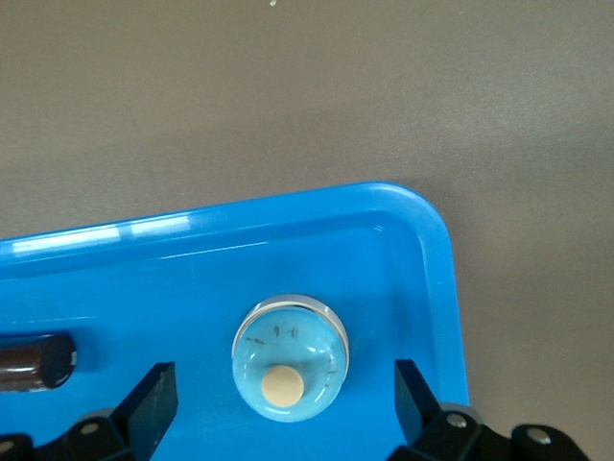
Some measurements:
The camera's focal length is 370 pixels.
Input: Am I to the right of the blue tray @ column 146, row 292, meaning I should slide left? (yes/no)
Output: Yes
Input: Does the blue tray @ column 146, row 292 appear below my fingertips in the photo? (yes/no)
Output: No
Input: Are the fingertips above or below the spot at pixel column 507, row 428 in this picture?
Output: Above
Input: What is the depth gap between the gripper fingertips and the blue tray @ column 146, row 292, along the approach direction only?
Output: Roughly 5.6 cm
